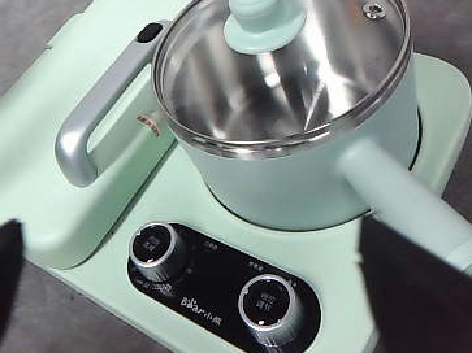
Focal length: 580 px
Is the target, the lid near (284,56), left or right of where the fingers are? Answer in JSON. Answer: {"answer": "right"}
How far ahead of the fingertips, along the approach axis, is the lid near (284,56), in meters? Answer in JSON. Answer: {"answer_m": 0.209}
